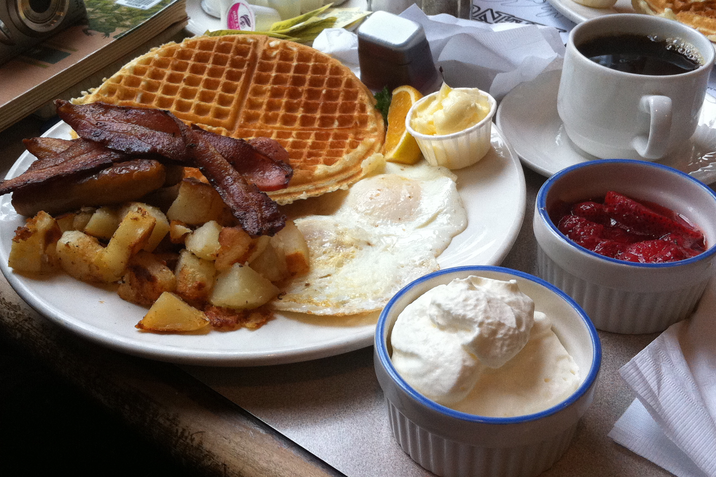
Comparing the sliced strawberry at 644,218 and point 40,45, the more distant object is point 40,45.
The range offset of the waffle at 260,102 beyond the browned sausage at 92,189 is 140 millimeters.
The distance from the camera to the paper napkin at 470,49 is 592 millimeters.
